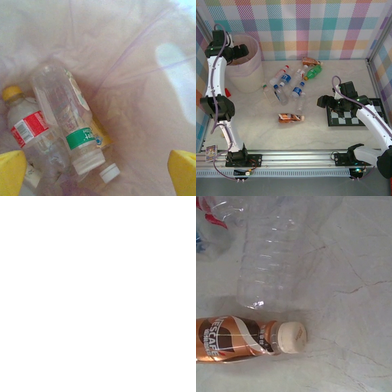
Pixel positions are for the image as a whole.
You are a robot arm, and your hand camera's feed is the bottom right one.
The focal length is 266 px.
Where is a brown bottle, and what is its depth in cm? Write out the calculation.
Position in the image: (230, 339)
Edges: (238, 317), (241, 359)
Apparent size = sqrt((241 - 238)**2 + (359 - 317)**2) = 42 px
Real size ~ 4.7 cm
Distance = focal length * real size / apparent size = 266 * 4.7 / 42 = 29.8 cm
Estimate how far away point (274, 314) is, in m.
0.309
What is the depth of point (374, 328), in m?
0.241
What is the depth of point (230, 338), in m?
0.283
